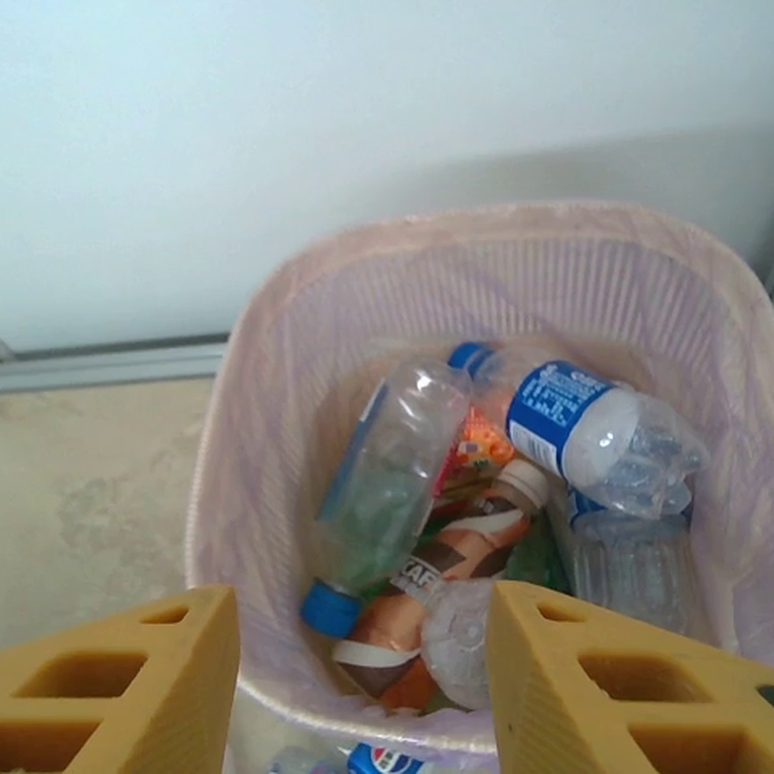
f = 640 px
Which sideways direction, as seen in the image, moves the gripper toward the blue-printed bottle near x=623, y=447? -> Right.
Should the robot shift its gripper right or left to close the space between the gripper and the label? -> Right.
